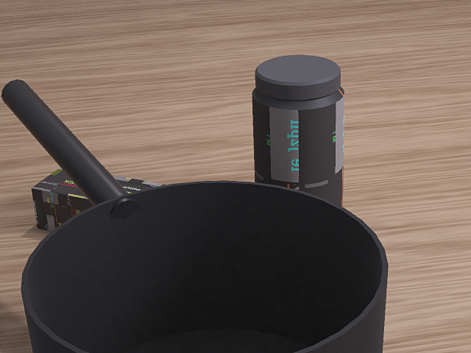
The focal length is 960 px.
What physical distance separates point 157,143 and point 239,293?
34.1cm

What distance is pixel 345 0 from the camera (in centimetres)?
139.5

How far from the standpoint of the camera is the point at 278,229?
0.621 m

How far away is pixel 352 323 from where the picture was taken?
1.550ft

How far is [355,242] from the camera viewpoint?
572mm

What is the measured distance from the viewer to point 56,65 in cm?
118.5

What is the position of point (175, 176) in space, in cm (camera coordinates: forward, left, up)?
(89.3, 5.6, 0.0)

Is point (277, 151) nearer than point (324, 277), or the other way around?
point (324, 277)

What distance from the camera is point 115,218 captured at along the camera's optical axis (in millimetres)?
606

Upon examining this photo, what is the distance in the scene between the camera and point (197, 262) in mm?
642

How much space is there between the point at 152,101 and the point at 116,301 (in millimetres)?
469

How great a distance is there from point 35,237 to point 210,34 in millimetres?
550

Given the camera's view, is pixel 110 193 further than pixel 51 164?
No

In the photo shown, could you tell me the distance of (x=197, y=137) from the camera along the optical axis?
3.183 ft

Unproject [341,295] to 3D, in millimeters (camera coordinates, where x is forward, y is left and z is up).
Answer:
(601, -66, -74)

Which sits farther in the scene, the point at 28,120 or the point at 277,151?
the point at 277,151

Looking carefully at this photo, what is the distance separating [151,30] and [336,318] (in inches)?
30.15
